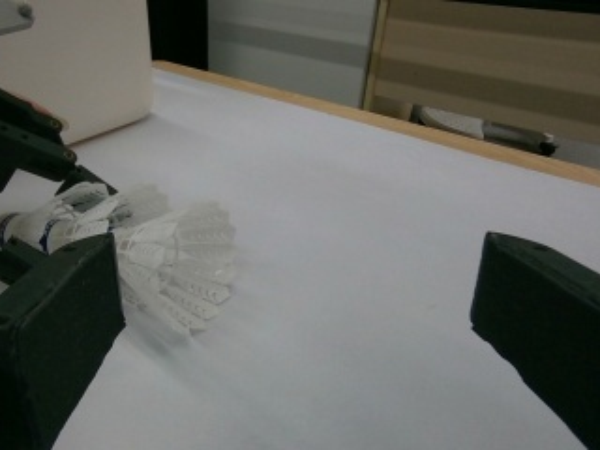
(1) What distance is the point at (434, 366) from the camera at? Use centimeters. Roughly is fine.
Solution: 19cm
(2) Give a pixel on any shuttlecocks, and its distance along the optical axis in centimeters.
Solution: (137, 237), 19cm
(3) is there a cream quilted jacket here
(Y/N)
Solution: N
